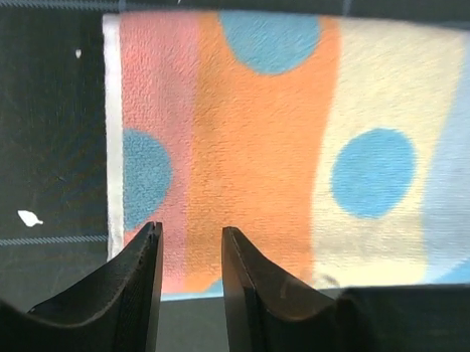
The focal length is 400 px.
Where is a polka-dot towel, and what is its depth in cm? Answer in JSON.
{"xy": [354, 143], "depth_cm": 18.5}
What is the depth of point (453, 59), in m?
0.178
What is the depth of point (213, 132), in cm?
17.0
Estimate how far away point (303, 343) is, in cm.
4.8
